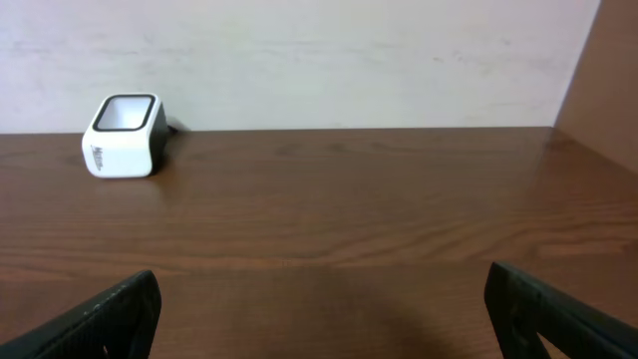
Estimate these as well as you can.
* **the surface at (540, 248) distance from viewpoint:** 35.0 cm.
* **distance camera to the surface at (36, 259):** 32.0 cm.
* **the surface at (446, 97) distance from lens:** 58.7 cm.
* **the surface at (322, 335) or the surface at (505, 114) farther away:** The surface at (505, 114).
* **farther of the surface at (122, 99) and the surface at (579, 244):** The surface at (122, 99).
